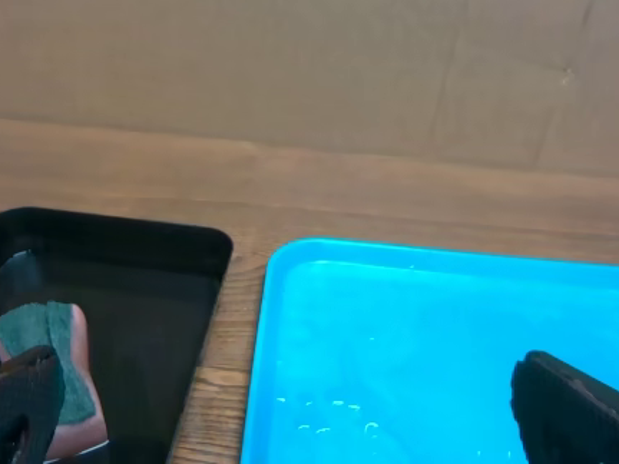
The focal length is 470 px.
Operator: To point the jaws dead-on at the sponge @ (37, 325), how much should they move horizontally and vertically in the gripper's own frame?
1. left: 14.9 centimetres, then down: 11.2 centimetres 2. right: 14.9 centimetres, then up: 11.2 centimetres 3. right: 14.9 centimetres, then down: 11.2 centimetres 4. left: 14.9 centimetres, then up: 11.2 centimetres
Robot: 1
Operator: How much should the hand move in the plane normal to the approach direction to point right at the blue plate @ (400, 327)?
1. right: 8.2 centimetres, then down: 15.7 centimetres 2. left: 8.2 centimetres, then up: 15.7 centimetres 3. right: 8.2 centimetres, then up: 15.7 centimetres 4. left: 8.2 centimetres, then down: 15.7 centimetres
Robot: 1
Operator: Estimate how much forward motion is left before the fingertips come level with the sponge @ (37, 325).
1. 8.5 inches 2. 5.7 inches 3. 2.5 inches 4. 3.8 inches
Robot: 2
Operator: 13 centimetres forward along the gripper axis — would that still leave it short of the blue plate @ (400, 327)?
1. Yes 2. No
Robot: 1
